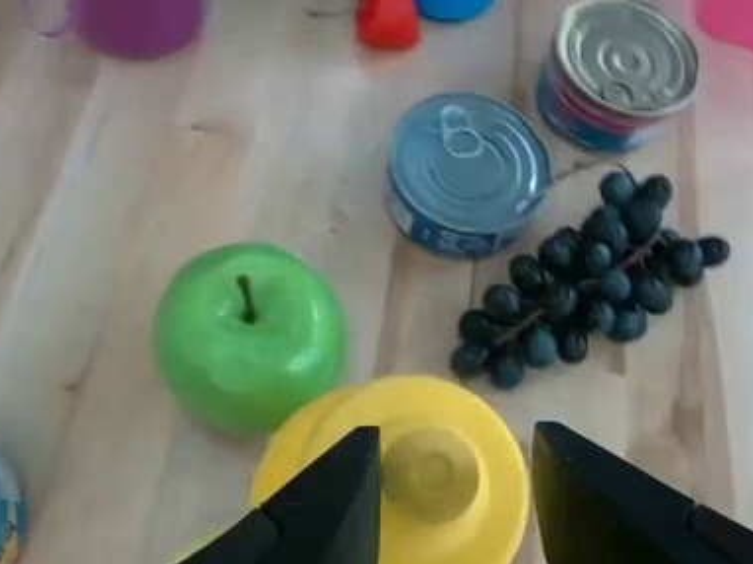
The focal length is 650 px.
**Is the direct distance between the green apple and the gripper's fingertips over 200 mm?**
no

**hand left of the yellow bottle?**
no

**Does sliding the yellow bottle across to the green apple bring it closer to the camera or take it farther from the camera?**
farther

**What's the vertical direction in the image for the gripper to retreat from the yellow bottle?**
up

